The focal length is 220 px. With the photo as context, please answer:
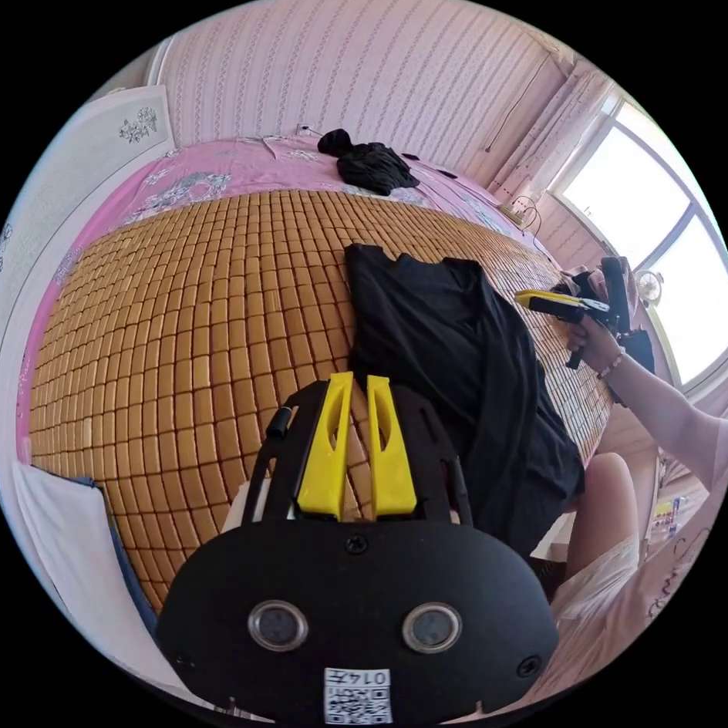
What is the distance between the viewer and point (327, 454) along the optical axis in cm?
7.3

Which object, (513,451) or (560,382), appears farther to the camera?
(560,382)

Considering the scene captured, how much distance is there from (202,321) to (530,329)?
0.597 meters

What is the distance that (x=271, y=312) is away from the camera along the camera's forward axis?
0.242 meters

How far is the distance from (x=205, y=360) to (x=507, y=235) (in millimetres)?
1055

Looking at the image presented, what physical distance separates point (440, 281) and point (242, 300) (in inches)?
12.08

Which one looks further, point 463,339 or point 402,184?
point 402,184

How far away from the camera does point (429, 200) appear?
57.9cm

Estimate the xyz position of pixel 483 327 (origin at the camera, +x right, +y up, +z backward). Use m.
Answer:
(0.183, 0.058, -0.304)

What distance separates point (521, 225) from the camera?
892 millimetres

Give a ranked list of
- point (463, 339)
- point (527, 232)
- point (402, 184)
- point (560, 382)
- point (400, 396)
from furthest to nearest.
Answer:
point (527, 232) → point (402, 184) → point (560, 382) → point (463, 339) → point (400, 396)

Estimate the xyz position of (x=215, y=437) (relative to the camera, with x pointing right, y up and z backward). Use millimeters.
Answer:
(-138, -67, -166)

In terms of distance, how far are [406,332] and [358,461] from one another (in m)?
0.151

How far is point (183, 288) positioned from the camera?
0.221 m

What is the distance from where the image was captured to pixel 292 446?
0.075 meters

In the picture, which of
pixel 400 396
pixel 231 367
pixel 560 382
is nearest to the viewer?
pixel 400 396

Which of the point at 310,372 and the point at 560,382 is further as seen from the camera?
the point at 560,382

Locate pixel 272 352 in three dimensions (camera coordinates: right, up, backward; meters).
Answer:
(-0.098, 0.013, -0.222)

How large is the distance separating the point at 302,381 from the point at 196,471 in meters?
0.138

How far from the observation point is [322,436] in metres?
0.080

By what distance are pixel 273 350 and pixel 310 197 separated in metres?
0.398

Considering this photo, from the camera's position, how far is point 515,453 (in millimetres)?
222

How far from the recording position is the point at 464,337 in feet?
0.908
